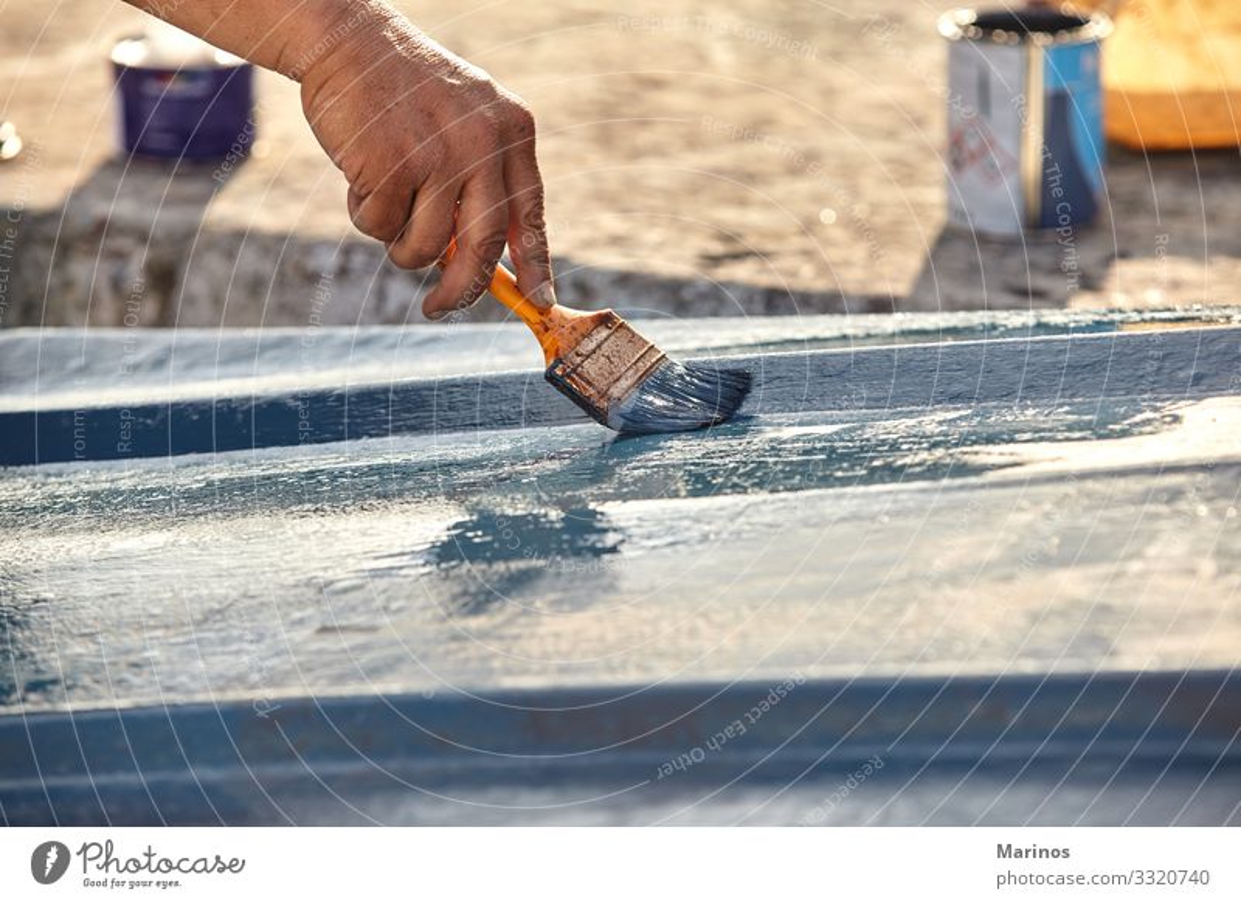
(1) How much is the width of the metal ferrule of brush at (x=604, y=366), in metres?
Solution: about 0.042 m
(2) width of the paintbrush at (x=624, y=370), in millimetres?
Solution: about 41 mm
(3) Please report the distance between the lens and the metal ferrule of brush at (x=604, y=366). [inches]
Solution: about 42.3 in
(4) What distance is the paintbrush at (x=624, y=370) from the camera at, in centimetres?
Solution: about 107.6 cm
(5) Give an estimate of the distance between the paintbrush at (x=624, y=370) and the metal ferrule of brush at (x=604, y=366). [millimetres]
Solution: about 9 mm
